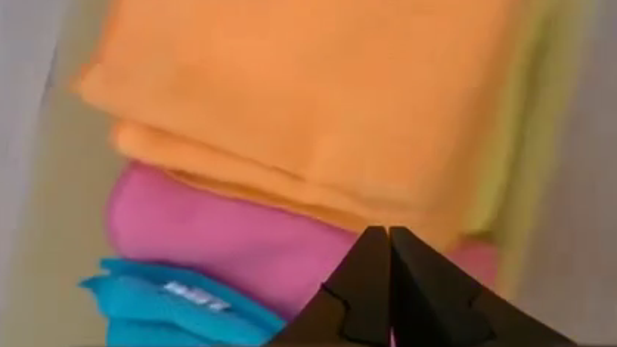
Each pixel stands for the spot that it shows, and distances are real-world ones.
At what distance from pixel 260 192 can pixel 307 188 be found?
0.071ft

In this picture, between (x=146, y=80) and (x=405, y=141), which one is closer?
(x=405, y=141)

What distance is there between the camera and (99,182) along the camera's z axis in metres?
0.28

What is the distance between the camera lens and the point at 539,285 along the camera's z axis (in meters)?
0.18

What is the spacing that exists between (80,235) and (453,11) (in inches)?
9.16

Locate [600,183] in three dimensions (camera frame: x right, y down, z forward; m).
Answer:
(0.114, 0.004, 0.178)

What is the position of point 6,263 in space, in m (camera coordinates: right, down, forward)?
(-0.181, 0.054, 0.301)

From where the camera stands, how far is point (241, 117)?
179 millimetres

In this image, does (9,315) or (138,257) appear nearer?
(138,257)

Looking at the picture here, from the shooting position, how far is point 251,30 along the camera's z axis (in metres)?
0.18

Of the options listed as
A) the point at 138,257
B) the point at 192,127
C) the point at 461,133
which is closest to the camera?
the point at 461,133

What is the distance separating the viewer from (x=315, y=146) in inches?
6.73

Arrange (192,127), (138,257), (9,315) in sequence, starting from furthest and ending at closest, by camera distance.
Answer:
(9,315) → (138,257) → (192,127)

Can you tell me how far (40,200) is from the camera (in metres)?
0.29

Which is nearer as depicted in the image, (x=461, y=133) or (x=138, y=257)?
(x=461, y=133)

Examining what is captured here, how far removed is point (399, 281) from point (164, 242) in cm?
13.9

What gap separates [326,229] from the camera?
177 mm

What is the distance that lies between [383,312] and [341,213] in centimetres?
10.5

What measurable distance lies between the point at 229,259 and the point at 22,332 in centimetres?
18.0

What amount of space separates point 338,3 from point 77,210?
0.649 feet

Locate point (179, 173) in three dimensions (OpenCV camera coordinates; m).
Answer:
(-0.051, 0.000, 0.195)

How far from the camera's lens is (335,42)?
169 mm

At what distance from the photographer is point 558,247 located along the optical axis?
183 millimetres
